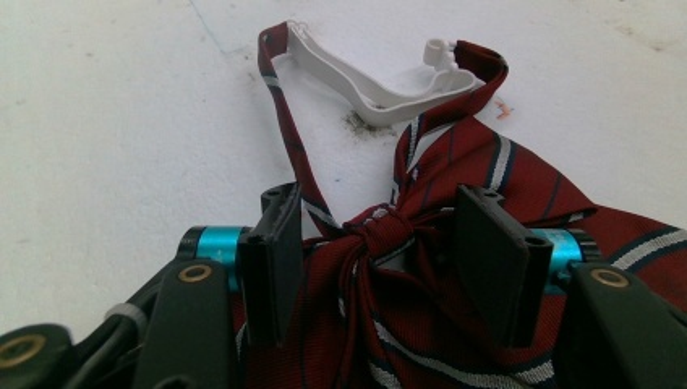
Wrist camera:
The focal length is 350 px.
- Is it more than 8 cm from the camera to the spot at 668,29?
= yes
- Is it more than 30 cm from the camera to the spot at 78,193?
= no
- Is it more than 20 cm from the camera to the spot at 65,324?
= no
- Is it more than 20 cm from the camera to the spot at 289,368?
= no
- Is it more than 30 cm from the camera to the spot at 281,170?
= no
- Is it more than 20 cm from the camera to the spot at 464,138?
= no
